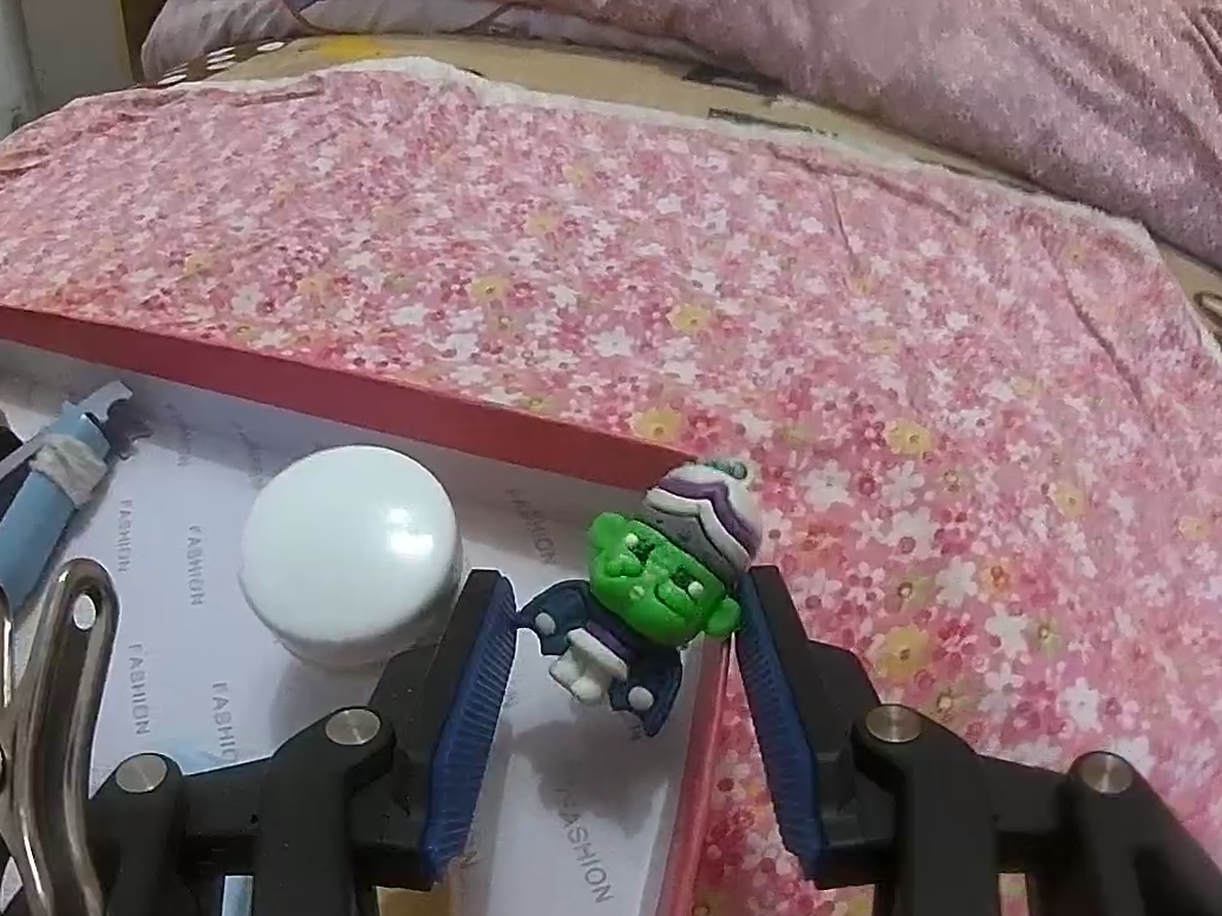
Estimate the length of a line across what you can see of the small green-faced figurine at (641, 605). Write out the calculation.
Real span: about 4.5 cm
Endpoints: (571, 692), (743, 482)
Span in the image = sqrt((743 - 571)^2 + (692 - 482)^2) = 271 px
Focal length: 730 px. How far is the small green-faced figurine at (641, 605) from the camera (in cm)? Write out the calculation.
Distance = focal length * real span / span in the image = 730 * 4.5 / 271 = 12.1 cm
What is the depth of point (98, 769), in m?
0.117
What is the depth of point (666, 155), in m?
0.347
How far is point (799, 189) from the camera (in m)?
0.349
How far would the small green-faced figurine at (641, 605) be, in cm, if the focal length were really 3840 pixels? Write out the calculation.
Distance = focal length * real span / span in the image = 3840 * 4.5 / 271 = 63.8 cm
